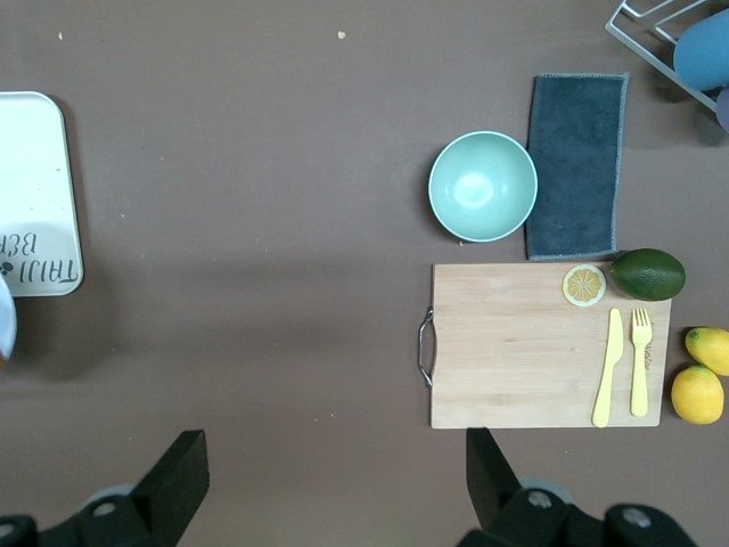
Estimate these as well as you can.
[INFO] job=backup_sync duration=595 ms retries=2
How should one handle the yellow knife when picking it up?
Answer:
It should be grasped by its handle, with the fingers kept away from the blade.
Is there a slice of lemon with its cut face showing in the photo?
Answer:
Yes, there is.
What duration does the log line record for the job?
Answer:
595 ms
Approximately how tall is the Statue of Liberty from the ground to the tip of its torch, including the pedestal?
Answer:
The Statue of Liberty stands approximately 93 metres tall, including its pedestal.
Would you mind estimating how wide the lemon slice at (584, 285) is?
Answer:
0.059 m
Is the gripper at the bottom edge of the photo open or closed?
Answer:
It is open.
